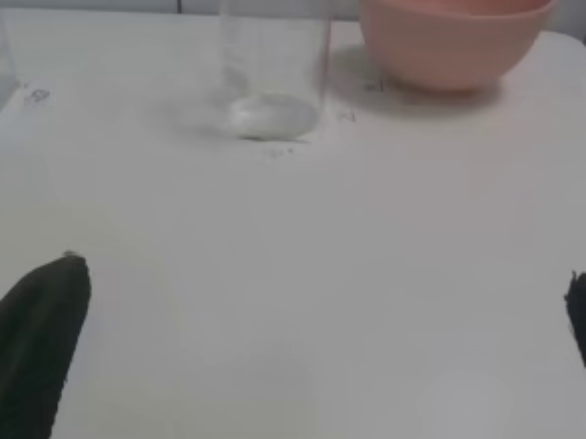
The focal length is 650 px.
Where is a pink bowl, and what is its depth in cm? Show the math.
Pixel: (441, 44)
Endpoints: (361, 24), (543, 24)
Size in the image = 543 − 361 = 182 px
Actual size ≈ 12.6 cm
Distance = focal length × actual size ÷ size in the image = 650 × 12.6 ÷ 182 = 45.0 cm
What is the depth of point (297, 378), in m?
0.288
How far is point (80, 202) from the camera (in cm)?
38.5
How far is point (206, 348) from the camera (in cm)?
30.0
